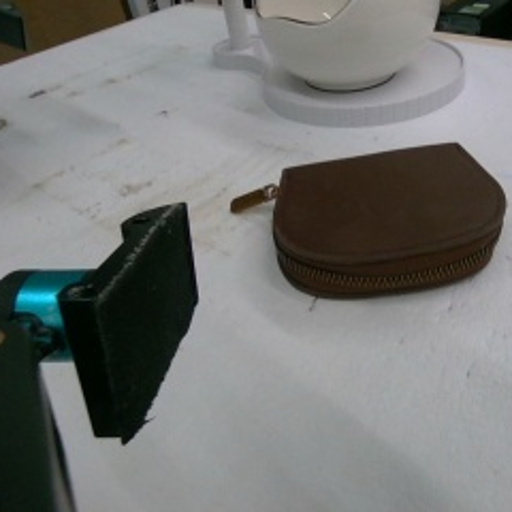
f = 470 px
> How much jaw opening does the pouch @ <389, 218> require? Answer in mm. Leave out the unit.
103
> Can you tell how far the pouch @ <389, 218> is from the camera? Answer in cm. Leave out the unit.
20.6
